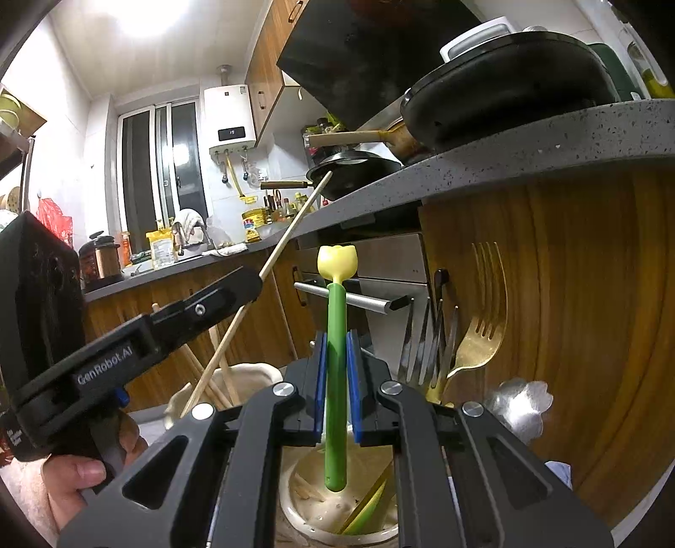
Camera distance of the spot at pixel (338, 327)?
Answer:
13.1 cm
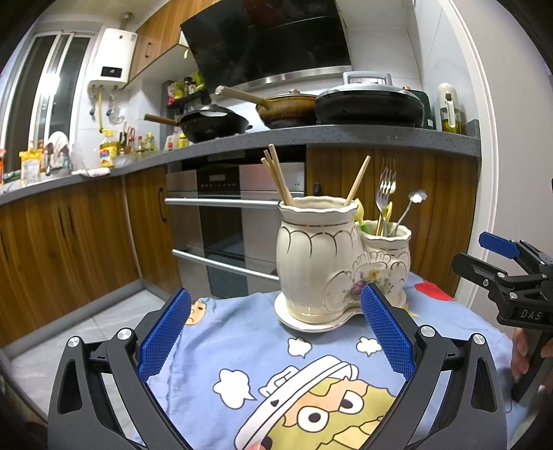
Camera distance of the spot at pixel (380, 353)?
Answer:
18.8 cm
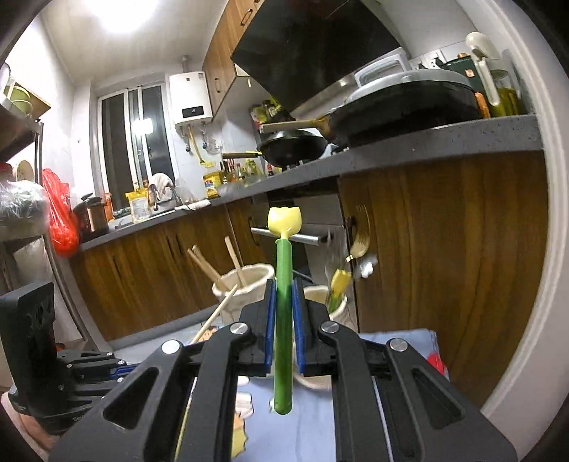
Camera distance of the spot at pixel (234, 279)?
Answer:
29.9 cm
